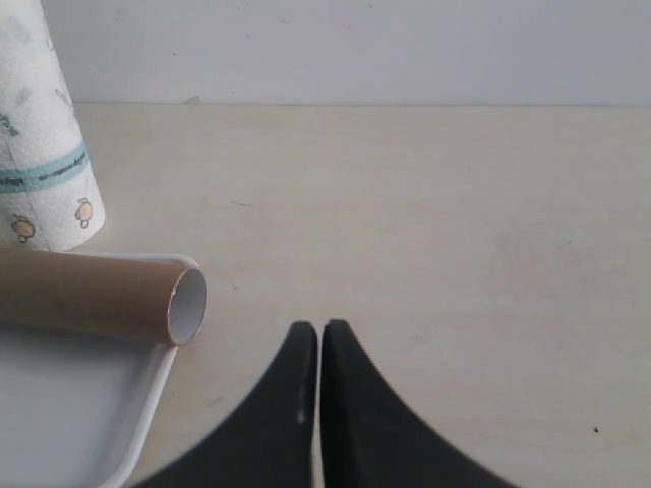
how far is it the tray at (71, 416) to the empty cardboard tube at (85, 294) -> Approx. 7.1 centimetres.
Determine whether the surface at (594, 468) or the surface at (537, 300) is closer to the camera. -> The surface at (594, 468).
What's the camera's distance to the tray at (71, 416)? -> Approx. 29.8 centimetres.
